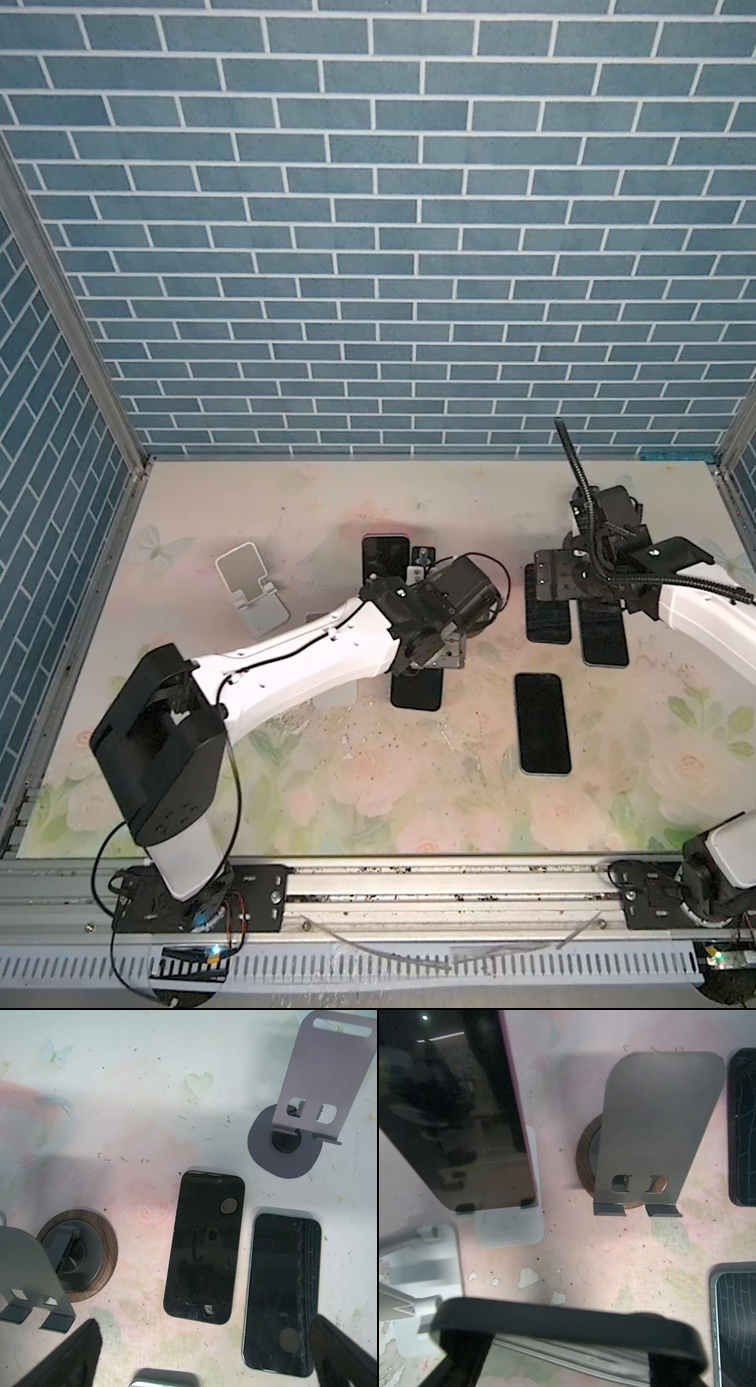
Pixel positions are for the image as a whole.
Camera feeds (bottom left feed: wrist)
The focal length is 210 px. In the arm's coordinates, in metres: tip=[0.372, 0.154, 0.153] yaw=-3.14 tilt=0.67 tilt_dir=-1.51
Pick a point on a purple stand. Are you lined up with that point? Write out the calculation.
Purple stand: at (327, 1072)
Going straight down, the gripper lands at: (205, 1282)
Gap right in the image ≈ 0.098 m
Gap up in the image ≈ 0.162 m
Image right, in the arm's axes = (cos(yaw), sin(yaw)) = (cos(-3.14), sin(-3.14)) = (-1.000, -0.002)
Image up, in the arm's axes = (-sin(yaw), cos(yaw)) = (0.002, -1.000)
Move = gap right × image right + gap up × image up = 0.098 × (-1.000, -0.002) + 0.162 × (0.002, -1.000) = (-0.098, -0.162) m
Goal = tip + move = (0.372, 0.154) + (-0.098, -0.162) = (0.274, -0.008) m
Distance to move = √((-0.098)² + (-0.162)²) = 0.189 m
Lined up (within 0.02 m)? 0.189 ≥ 0.02, so no
